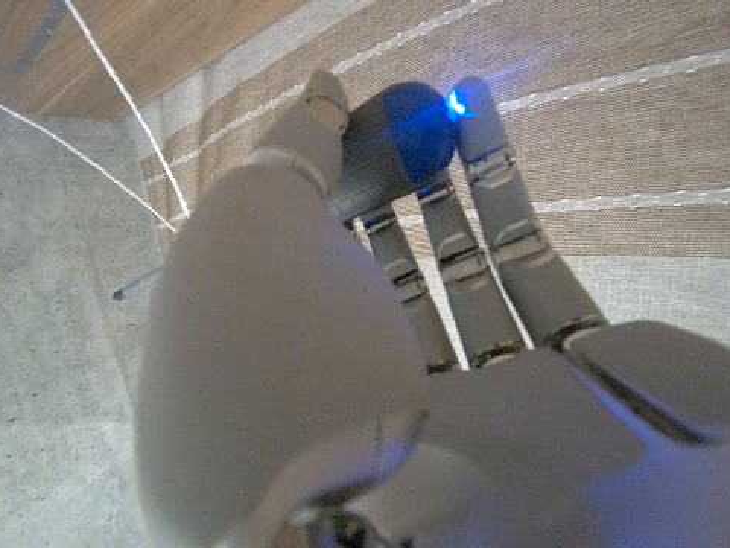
Between pixel <674, 256> and pixel <38, 22>, what's closest to the camera?
a. pixel <38, 22>
b. pixel <674, 256>
Answer:
b. pixel <674, 256>
Relative to the camera, is pixel <248, 104> nearer than pixel <66, 130>?
a. No
b. Yes
Answer:
b. Yes
Pixel <487, 49> and pixel <215, 114>: which is further from the camera?
a. pixel <487, 49>
b. pixel <215, 114>
Answer:
b. pixel <215, 114>
From where this photo was taken, how far away is pixel <703, 46>?
a. 0.160 m
b. 0.652 m
c. 0.323 m
Answer:
c. 0.323 m
what is distance between pixel <674, 256> and pixel <487, 49>
a. 0.274 m
b. 0.127 m
Answer:
a. 0.274 m
